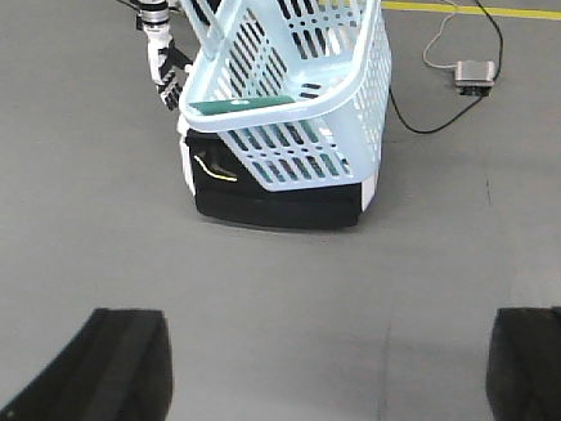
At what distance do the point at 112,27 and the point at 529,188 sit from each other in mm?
1478

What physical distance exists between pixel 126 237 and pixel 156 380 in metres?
1.451

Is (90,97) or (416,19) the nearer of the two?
(90,97)

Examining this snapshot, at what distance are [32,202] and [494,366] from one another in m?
1.634

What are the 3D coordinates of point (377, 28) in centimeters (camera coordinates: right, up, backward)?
(13.1, 24.5, -84.1)

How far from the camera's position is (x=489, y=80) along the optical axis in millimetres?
1839

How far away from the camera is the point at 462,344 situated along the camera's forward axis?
4.178ft

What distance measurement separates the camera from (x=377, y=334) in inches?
51.39

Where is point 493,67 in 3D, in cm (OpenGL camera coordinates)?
(64.3, 43.2, -186.4)

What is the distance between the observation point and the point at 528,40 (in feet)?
6.746

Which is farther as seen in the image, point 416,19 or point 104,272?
point 416,19

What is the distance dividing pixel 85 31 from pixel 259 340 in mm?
1383

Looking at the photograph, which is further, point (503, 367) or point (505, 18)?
point (505, 18)

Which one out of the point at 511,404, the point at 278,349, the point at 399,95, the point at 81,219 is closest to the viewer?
the point at 511,404

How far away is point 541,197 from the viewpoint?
1.546 m

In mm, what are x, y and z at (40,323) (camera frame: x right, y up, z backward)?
(-494, -233, -1376)

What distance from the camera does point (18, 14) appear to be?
90.09 inches

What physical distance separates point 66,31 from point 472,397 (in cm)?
176.3

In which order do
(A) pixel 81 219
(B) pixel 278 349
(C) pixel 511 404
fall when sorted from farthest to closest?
(A) pixel 81 219 → (B) pixel 278 349 → (C) pixel 511 404

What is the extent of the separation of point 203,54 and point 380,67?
236 millimetres

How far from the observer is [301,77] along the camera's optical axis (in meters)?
0.993

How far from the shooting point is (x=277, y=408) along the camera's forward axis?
3.977 feet

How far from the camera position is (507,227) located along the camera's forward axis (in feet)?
4.874
